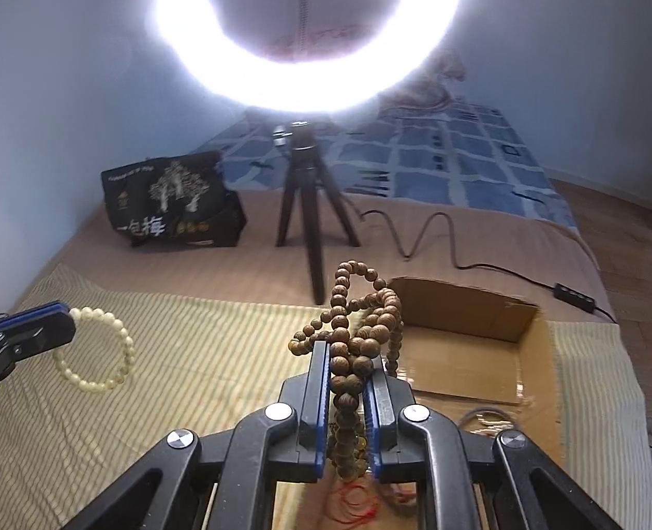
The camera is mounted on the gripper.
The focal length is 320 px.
Please determine how far apart pixel x=608, y=260 and pixel x=143, y=199 are.
[A] 1390 millimetres
[B] 2645 millimetres
A
Looking at this photo, is pixel x=143, y=199 or pixel x=608, y=260 farther from where the picture was taken?
[A] pixel x=608, y=260
[B] pixel x=143, y=199
A
Which is nearer to the camera, would you say: pixel x=133, y=338 or pixel x=247, y=450?
[A] pixel x=133, y=338
[B] pixel x=247, y=450
B
How far is pixel x=592, y=158 from where the picture was taken?
[A] 2179 millimetres
[B] 1152 millimetres
B
Does pixel x=435, y=341 appear closer to the camera than pixel x=360, y=170 in this picture?
[A] Yes
[B] No
A
Estimate the true distance between pixel x=133, y=338 and pixel x=592, y=158.
[A] 4160 millimetres
[B] 1309 millimetres
[C] 1924 millimetres
[D] 2829 millimetres
C
